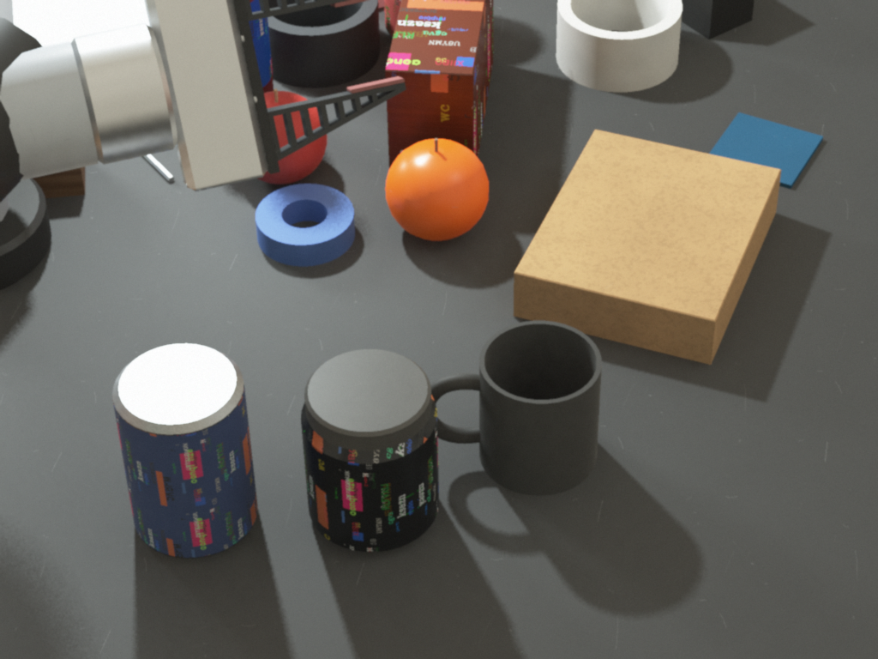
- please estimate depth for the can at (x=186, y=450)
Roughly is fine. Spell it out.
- one hundred nine centimetres
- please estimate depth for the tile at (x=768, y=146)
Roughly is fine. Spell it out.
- one hundred forty-four centimetres
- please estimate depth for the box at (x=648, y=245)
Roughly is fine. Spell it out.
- one hundred thirty centimetres
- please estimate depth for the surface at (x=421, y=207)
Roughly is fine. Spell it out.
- one hundred thirty-three centimetres
